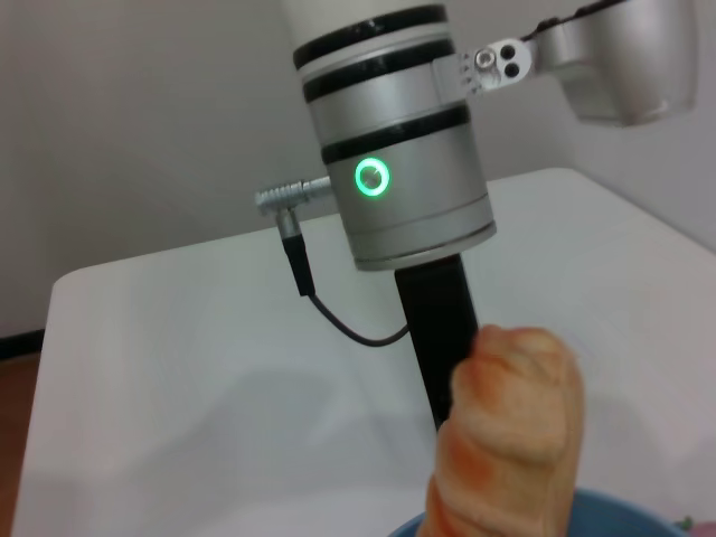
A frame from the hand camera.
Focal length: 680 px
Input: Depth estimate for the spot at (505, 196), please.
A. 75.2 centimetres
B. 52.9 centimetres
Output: A. 75.2 centimetres
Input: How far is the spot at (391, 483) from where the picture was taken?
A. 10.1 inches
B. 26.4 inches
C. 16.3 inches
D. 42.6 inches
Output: C. 16.3 inches
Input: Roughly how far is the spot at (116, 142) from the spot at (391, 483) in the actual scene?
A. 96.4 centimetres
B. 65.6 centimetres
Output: A. 96.4 centimetres
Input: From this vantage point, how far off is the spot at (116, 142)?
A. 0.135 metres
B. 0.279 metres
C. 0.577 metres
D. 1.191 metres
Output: D. 1.191 metres
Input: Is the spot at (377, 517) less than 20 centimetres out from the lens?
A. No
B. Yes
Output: A. No
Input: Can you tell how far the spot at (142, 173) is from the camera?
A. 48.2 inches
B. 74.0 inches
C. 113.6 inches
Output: A. 48.2 inches
